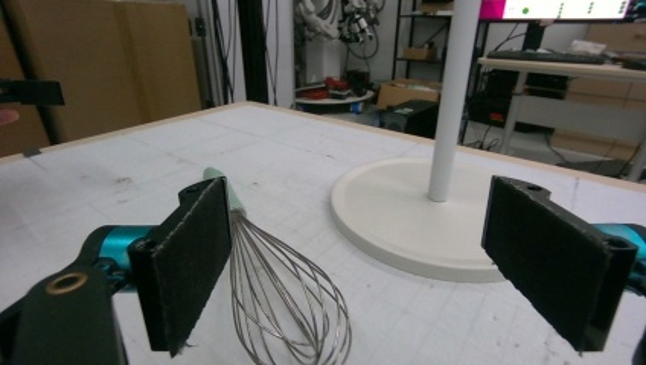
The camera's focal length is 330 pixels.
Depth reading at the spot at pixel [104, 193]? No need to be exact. around 357mm
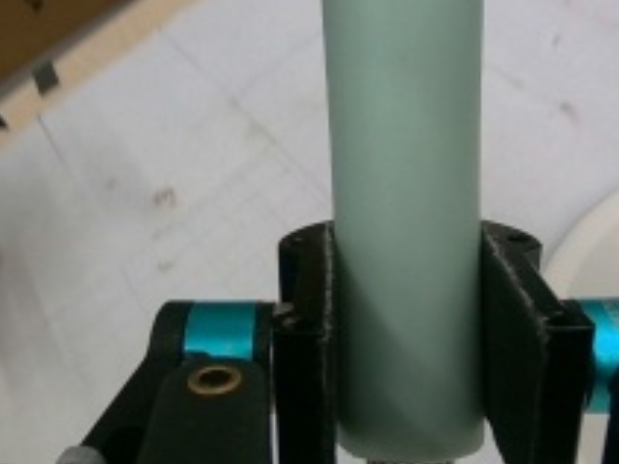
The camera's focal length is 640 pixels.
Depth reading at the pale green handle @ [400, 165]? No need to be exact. around 81mm
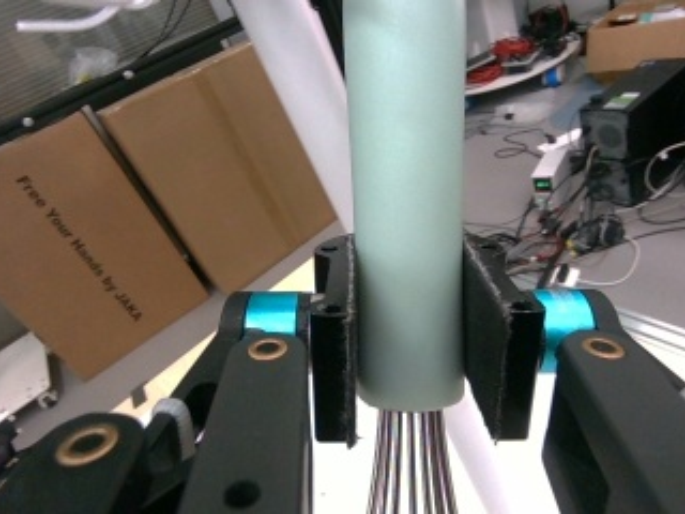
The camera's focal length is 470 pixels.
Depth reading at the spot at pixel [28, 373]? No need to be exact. around 2143mm
